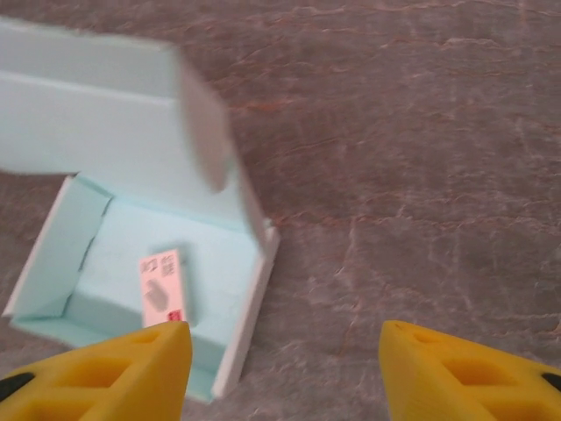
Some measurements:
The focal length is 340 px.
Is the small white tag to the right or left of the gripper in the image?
left
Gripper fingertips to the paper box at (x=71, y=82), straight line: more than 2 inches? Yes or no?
yes
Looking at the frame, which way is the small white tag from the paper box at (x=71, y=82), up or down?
down
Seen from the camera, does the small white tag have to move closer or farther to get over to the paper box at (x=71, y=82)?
closer
